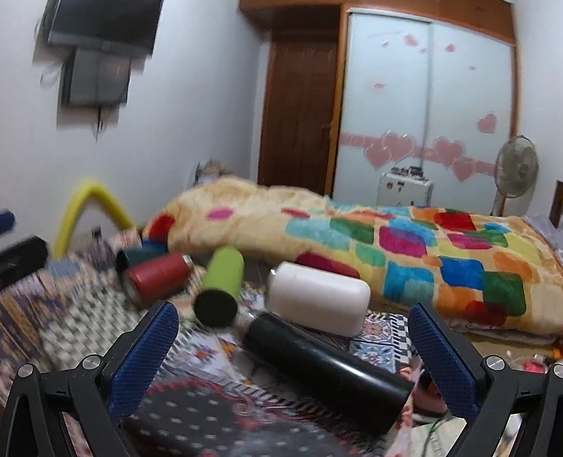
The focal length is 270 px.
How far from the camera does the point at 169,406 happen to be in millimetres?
222

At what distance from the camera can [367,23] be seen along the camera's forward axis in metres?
1.737

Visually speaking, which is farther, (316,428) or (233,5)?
(233,5)

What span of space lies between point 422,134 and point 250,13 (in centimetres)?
200.0

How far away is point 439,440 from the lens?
0.635 feet

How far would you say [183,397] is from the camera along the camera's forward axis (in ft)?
0.780

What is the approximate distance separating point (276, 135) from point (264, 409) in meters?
2.957

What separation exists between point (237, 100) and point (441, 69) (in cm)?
191.5

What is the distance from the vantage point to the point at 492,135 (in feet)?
5.358

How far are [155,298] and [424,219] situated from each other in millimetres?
1004

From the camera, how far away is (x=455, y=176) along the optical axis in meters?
1.851

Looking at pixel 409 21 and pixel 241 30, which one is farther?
pixel 241 30

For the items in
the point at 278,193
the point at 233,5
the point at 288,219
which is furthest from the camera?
the point at 233,5

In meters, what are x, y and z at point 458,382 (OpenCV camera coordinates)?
(0.057, 0.050, 0.065)

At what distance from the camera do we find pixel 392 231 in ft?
2.791

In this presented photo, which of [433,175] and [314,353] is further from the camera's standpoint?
[433,175]

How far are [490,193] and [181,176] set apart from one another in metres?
2.483

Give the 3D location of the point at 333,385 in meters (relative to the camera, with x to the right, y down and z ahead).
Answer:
(0.048, 0.149, 0.227)

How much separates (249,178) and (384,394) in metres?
3.074

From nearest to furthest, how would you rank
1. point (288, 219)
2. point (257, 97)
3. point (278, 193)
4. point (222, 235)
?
point (222, 235) → point (288, 219) → point (278, 193) → point (257, 97)

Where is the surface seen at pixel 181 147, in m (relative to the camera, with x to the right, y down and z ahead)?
(-0.756, -0.609, 1.903)

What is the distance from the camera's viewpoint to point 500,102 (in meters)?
1.519

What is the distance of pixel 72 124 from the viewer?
3.272 ft
